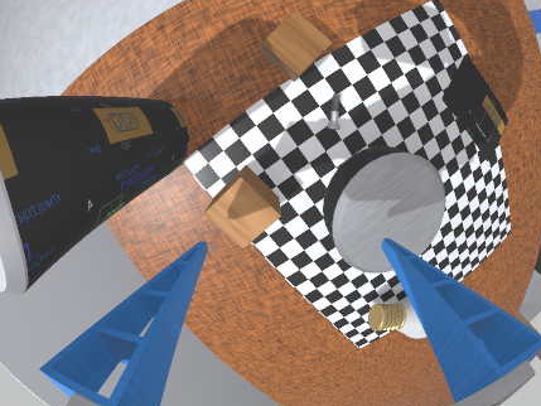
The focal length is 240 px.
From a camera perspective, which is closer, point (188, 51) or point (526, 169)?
point (188, 51)

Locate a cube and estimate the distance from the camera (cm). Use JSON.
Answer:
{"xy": [244, 207], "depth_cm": 13.1}

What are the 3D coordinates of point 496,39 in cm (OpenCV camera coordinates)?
(21.0, -15.0, 11.0)

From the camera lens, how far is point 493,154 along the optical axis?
0.150 meters

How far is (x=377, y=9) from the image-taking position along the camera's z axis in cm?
11.4

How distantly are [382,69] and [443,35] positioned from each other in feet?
0.232

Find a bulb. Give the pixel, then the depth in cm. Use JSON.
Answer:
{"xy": [396, 319], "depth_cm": 17.0}

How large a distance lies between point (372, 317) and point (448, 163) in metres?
0.148

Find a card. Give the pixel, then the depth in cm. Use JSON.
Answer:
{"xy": [476, 107], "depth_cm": 13.5}

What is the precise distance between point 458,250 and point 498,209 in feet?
0.225

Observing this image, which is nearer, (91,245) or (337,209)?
(337,209)

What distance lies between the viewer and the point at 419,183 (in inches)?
4.86

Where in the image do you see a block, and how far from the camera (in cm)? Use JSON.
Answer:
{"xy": [294, 46], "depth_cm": 10.4}

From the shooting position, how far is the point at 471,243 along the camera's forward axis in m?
0.185

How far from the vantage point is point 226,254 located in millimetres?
181

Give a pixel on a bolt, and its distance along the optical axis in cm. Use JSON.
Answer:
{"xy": [334, 114], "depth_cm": 13.7}

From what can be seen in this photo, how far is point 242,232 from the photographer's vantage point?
13.7cm

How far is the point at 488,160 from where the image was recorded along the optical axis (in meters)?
0.152

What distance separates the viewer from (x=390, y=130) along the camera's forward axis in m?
0.146

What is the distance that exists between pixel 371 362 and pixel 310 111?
0.317 meters

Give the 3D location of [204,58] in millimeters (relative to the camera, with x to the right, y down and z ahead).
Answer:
(-43, -92, 129)

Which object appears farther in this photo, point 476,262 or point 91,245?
point 91,245

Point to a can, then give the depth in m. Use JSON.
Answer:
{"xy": [382, 206], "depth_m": 0.128}
